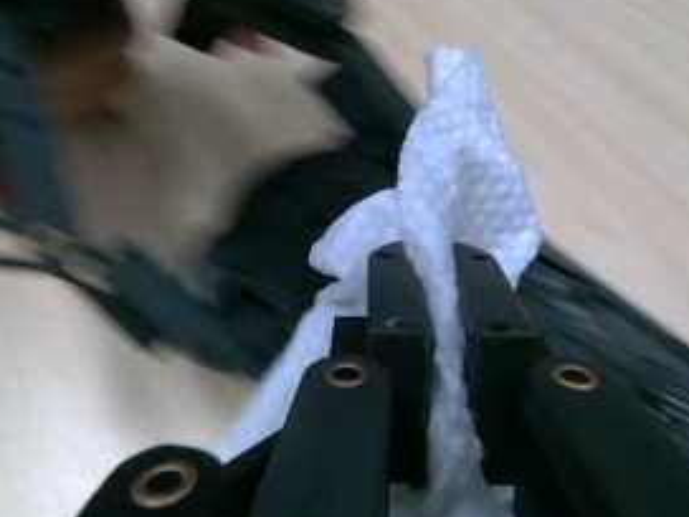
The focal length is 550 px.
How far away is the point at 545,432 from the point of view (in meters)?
0.060

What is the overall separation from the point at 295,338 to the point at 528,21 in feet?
0.679

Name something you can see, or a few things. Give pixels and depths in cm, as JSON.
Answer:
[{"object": "blurred white wipe", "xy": [462, 181], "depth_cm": 10.1}]

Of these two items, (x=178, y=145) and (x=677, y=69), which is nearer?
(x=178, y=145)

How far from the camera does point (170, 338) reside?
4.50 inches

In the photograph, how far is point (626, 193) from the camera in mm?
182

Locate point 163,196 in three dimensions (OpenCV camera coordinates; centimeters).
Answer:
(-5.9, -2.0, 18.3)

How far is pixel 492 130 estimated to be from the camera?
0.103 metres

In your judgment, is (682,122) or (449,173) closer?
(449,173)

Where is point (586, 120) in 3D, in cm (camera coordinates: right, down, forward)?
(9.2, -5.2, 20.3)

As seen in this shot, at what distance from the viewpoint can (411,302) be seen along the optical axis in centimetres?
7.8

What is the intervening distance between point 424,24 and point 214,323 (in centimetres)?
17.8

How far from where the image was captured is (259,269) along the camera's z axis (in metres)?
0.114

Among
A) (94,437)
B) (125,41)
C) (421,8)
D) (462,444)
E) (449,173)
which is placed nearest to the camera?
(462,444)

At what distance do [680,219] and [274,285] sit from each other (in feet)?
0.466

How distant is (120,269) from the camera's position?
4.31 inches

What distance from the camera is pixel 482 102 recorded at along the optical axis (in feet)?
0.342
